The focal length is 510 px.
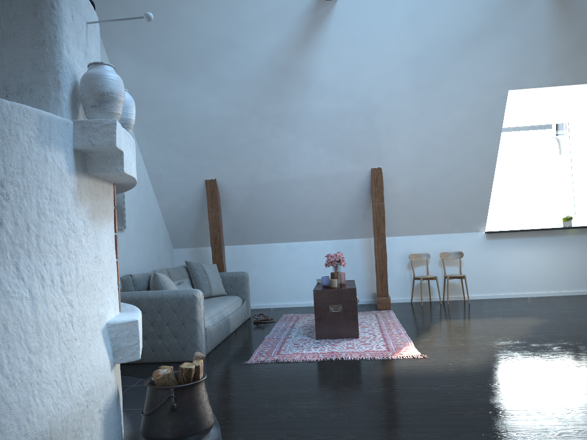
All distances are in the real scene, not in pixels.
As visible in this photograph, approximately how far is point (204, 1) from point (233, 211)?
2838mm

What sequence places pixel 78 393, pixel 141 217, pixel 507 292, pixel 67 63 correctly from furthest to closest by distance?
pixel 507 292
pixel 141 217
pixel 67 63
pixel 78 393

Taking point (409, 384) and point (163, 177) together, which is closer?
point (409, 384)

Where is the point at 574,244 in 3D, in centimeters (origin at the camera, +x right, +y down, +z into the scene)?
(393, 34, 711)

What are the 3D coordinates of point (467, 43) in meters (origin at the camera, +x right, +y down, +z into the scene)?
(1.91, -1.94, 5.57)

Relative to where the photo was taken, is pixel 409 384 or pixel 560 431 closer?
pixel 560 431

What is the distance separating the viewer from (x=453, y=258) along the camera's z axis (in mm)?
7152

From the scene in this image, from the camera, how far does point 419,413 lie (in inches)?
111

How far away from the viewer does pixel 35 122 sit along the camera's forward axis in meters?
2.02

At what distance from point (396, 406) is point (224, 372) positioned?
150cm

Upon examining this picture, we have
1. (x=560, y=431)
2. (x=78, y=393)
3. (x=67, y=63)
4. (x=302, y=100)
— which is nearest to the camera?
(x=78, y=393)

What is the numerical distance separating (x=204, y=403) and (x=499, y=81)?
4.96m

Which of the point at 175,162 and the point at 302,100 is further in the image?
the point at 175,162

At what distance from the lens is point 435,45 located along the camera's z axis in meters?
5.60

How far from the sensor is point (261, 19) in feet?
18.1

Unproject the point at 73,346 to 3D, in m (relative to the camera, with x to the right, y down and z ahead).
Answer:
(-0.90, 0.52, 2.07)

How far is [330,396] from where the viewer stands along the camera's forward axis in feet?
10.6

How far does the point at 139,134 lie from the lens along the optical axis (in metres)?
6.47

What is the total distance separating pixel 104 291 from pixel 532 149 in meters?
12.5

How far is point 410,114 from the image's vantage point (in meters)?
6.14

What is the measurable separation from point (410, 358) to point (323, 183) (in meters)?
3.24

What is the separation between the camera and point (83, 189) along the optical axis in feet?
7.69

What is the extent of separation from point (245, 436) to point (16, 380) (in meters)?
1.29
